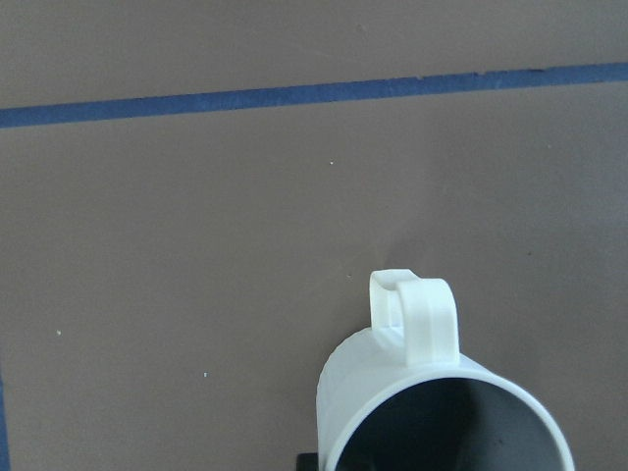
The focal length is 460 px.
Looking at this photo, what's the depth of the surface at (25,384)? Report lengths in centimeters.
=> 23.6
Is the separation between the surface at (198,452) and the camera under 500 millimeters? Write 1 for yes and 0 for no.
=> 1
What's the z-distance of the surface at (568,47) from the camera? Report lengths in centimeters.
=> 24.2
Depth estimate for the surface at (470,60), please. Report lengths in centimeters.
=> 24.1
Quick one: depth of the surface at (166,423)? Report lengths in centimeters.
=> 23.8
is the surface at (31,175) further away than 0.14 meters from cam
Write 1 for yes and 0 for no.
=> 1
